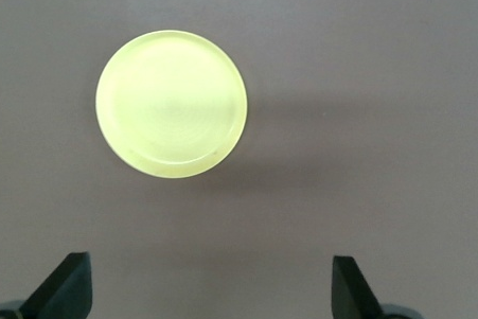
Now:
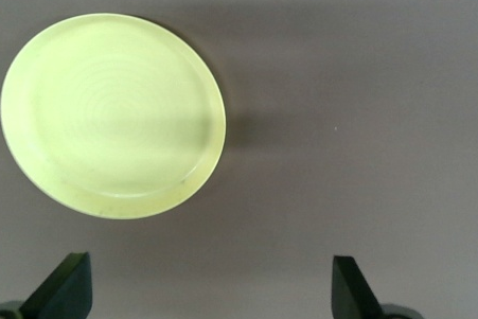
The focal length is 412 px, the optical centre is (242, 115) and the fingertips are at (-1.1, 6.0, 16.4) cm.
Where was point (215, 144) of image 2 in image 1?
[237, 126]
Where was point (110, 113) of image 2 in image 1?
[167, 102]
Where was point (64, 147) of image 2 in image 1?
[133, 125]
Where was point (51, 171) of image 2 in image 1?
[124, 142]
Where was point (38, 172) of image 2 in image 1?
[115, 141]
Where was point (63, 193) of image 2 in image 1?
[130, 158]
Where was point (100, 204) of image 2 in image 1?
[155, 167]
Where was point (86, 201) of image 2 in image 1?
[145, 165]
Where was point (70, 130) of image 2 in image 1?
[139, 113]
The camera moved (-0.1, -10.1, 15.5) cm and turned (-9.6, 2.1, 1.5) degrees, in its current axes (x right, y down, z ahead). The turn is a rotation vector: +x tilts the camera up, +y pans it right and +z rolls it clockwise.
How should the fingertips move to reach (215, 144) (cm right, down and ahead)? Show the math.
Match in image 1: (237, 126)
Lens distortion: small
Corrected for the turn = (237, 126) rotated by (9.6, -2.1, -1.5) degrees = (221, 57)
Disparity in y = 57 − 144 = -87 px
Pixels from centre = 57 − 115 = -58 px
Depth = (focal length × move down − pixels from centre × move ahead) / disparity = (412 × (-10.1) − (-58) × 15.5) / (-87) = (-4161.2 − (-899)) / (-87) = -3262.2 / (-87) = 37.5 cm
Right of the camera = (x − centre x) × depth / focal length = (215 − 242) × 37.5 / 412 = -2.5 cm
Down from the camera = (y − centre y) × depth / focal length = (144 − 115) × 37.5 / 412 = 2.6 cm
Offset = (right, down, depth) − fingertips = (-2.5, 2.6, 37.5) − (-1.1, 6.0, 16.4) = (-1.4, -3.4, 21.1) cm
Between the fingers? no
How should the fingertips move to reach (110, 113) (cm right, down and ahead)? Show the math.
Match in image 1: (167, 102)
Lens distortion: small
Corrected for the turn = (167, 102) rotated by (9.6, -2.1, -1.5) degrees = (148, 34)
Disparity in y = 34 − 113 = -79 px
Pixels from centre = 34 − 115 = -81 px
Depth = (focal length × move down − pixels from centre × move ahead) / disparity = (412 × (-10.1) − (-81) × 15.5) / (-79) = (-4161.2 − (-1255.5)) / (-79) = -2905.7 / (-79) = 36.8 cm
Right of the camera = (x − centre x) × depth / focal length = (110 − 242) × 36.8 / 412 = -11.8 cm
Down from the camera = (y − centre y) × depth / focal length = (113 − 115) × 36.8 / 412 = -0.2 cm
Offset = (right, down, depth) − fingertips = (-11.8, -0.2, 36.8) − (-1.1, 6.0, 16.4) = (-10.7, -6.2, 20.4) cm
Between the fingers? no
